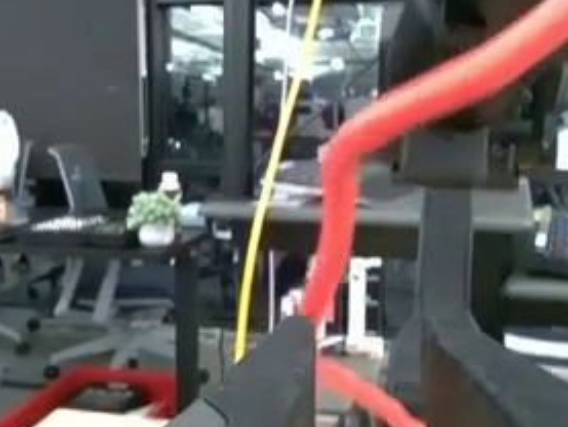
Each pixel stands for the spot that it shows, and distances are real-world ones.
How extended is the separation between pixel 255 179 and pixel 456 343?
3.095 feet

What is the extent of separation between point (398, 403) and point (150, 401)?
85.29 inches

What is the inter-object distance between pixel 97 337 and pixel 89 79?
1.278 metres

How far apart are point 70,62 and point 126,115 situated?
383 mm

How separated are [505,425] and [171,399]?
2487 mm

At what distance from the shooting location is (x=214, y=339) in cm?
295.7

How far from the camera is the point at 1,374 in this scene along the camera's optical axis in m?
2.974

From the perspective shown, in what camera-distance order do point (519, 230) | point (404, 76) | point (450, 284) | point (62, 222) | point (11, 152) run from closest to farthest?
point (404, 76) → point (450, 284) → point (519, 230) → point (62, 222) → point (11, 152)

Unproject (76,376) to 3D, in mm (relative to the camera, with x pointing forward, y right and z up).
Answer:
(2555, -799, -631)

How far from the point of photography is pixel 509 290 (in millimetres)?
831

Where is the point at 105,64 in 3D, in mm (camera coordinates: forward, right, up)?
(3328, -884, 736)

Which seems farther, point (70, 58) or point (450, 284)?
point (70, 58)

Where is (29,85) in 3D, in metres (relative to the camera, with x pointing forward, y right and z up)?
(3.388, -1.285, 0.646)

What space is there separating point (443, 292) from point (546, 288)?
0.415 metres

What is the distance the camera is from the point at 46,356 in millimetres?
3123

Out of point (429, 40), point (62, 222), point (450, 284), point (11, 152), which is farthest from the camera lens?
point (11, 152)

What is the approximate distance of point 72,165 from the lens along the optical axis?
2.737 m

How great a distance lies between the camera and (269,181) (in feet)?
3.010

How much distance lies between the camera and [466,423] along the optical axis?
81 mm

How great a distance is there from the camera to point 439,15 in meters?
0.217

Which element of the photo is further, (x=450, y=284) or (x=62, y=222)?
(x=62, y=222)

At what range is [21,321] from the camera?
134.42 inches
